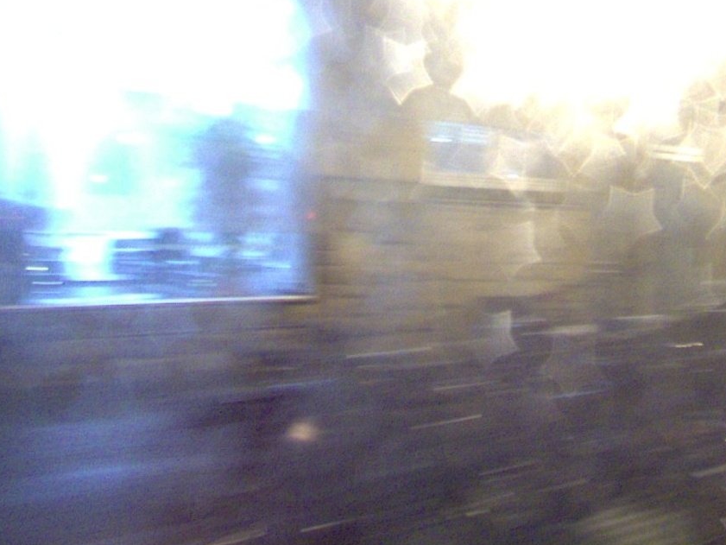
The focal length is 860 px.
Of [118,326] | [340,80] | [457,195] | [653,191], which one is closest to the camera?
[118,326]

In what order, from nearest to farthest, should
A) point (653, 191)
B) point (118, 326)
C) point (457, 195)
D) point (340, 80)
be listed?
point (118, 326), point (340, 80), point (457, 195), point (653, 191)

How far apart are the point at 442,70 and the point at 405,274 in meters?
2.12

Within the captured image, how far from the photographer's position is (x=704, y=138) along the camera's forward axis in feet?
35.5

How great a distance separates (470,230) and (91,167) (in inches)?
151

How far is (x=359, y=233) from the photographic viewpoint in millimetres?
8150

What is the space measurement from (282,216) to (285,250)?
2.30ft

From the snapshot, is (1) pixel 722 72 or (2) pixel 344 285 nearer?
(2) pixel 344 285

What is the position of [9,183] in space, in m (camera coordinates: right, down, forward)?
(-2.62, -0.64, 6.42)

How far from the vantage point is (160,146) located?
7073mm

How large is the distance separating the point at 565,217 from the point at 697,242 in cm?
255

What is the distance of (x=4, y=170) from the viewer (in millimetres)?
6382

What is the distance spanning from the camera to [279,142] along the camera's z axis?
7.71 m

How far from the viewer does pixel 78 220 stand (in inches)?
265

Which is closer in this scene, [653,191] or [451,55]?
[451,55]

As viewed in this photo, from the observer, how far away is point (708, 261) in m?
11.0

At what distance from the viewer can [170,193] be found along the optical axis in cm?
712

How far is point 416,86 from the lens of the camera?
8.44 metres

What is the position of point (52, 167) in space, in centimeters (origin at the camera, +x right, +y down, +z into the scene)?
(-237, -77, 659)

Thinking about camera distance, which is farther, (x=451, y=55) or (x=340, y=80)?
(x=451, y=55)

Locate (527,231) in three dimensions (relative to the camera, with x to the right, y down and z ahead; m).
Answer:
(1.76, -0.42, 9.08)

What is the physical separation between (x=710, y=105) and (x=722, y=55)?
2.03ft

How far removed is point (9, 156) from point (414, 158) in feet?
12.4
